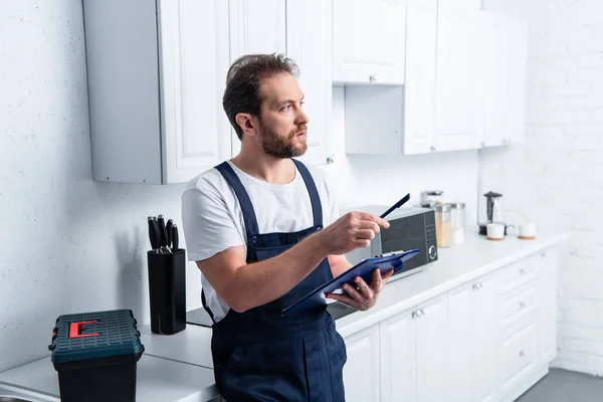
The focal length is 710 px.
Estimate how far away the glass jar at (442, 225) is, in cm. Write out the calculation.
Edge pixels: (441, 203), (445, 247)
Actual span ≈ 23.5 cm
Span in pixels = √((445 − 441)² + (247 − 203)²) = 44 px
Depth = focal length × actual span / span in pixels = 710 × 23.5 / 44 = 379.2 cm
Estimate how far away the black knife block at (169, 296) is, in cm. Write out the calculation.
Edge pixels: (166, 251), (167, 334)
Actual span ≈ 27.2 cm
Span in pixels = √((167 − 166)² + (334 − 251)²) = 83 px
Depth = focal length × actual span / span in pixels = 710 × 27.2 / 83 = 232.7 cm
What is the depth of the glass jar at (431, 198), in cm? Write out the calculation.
Edge pixels: (420, 198), (443, 198)
Actual span ≈ 12.8 cm
Span in pixels = 443 − 420 = 23 px
Depth = focal length × actual span / span in pixels = 710 × 12.8 / 23 = 395.1 cm
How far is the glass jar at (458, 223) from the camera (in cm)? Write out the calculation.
Edge pixels: (457, 202), (457, 244)
Actual span ≈ 23.1 cm
Span in pixels = 244 − 202 = 42 px
Depth = focal length × actual span / span in pixels = 710 × 23.1 / 42 = 390.5 cm
